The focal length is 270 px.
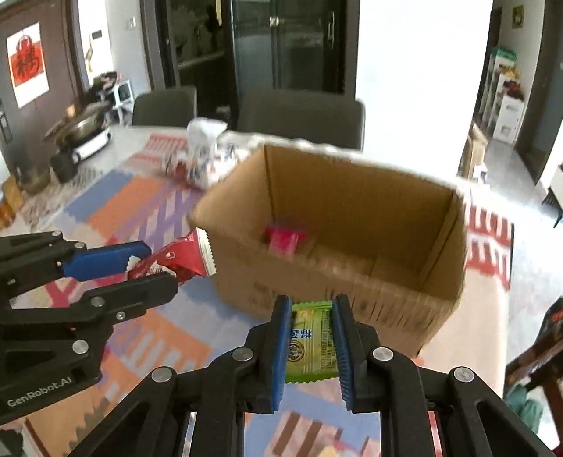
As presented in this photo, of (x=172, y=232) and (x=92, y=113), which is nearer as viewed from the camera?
(x=172, y=232)

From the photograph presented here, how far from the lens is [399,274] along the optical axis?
328 mm

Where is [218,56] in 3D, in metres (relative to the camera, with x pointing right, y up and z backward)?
(-0.672, 1.685, -2.237)

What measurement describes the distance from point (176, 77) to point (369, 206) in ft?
7.15

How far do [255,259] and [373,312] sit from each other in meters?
0.10

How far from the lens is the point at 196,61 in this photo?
2.02 meters

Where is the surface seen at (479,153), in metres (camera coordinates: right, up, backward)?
(1.007, 0.395, -1.081)

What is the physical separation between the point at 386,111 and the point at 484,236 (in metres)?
1.02

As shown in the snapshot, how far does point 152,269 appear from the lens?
0.14m

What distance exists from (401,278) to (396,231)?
0.224 feet

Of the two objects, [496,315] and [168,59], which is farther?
[168,59]

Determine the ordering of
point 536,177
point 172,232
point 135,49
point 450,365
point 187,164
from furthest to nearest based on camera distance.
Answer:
1. point 536,177
2. point 135,49
3. point 187,164
4. point 172,232
5. point 450,365

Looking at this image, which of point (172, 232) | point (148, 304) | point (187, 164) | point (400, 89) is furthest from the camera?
point (400, 89)

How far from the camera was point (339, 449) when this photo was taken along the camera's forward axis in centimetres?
19.1

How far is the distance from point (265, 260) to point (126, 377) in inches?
9.86

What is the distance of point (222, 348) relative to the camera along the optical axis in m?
0.29

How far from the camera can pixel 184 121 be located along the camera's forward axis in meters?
0.91

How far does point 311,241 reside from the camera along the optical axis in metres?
0.38

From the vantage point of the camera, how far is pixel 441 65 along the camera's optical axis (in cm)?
90.3

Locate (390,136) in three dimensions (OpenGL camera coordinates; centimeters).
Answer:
(55.7, 48.1, -126.2)

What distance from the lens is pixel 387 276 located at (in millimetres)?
327

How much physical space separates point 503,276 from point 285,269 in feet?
1.24

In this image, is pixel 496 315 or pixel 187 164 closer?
pixel 496 315
